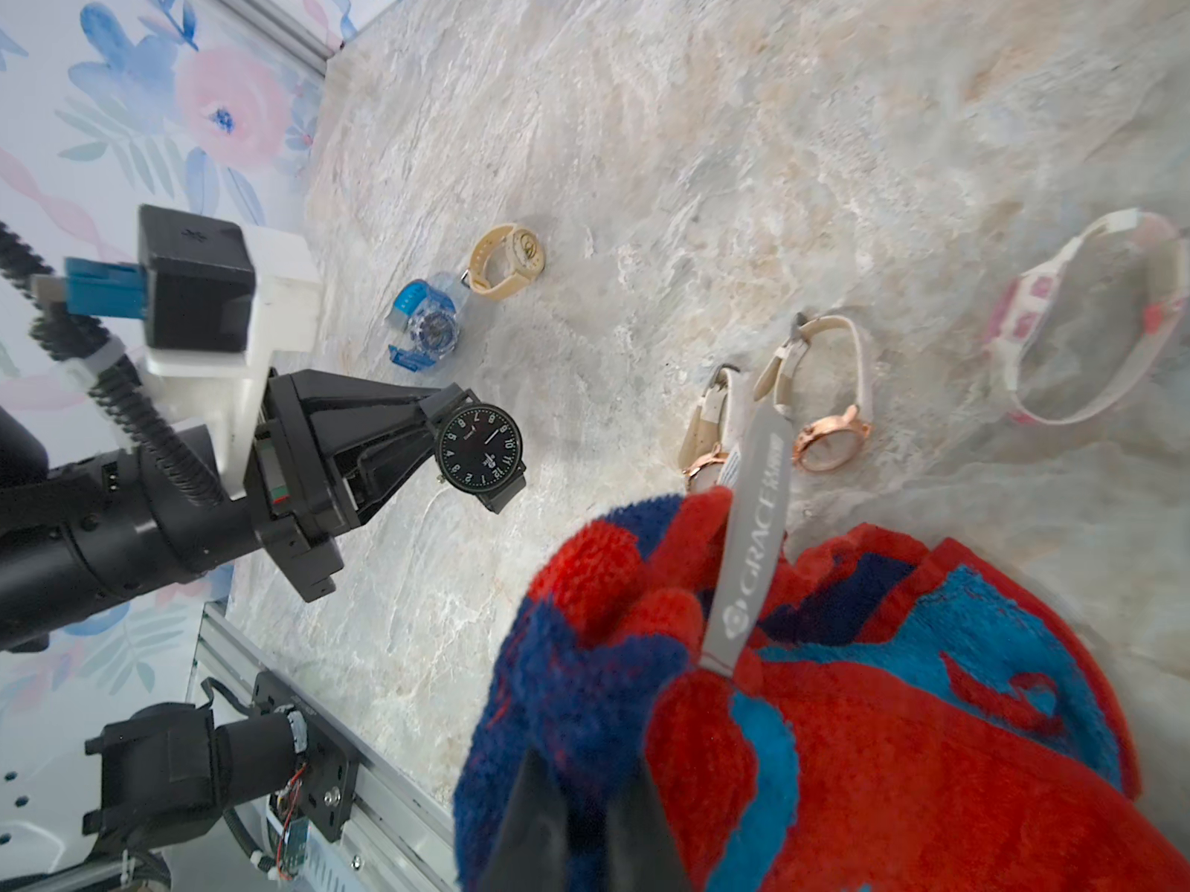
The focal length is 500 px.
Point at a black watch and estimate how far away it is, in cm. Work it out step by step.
Pixel: (480, 438)
Edge pixels: (442, 424), (524, 478)
Apparent span = sqrt((524 - 442)^2 + (478 - 424)^2) = 98 px
Real span: about 4.5 cm
Depth = focal length * real span / apparent span = 500 * 4.5 / 98 = 23.0 cm
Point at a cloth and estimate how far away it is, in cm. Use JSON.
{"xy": [911, 745], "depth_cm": 13.1}
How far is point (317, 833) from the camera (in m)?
0.43
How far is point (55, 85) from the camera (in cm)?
53.4
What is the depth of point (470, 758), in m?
0.08
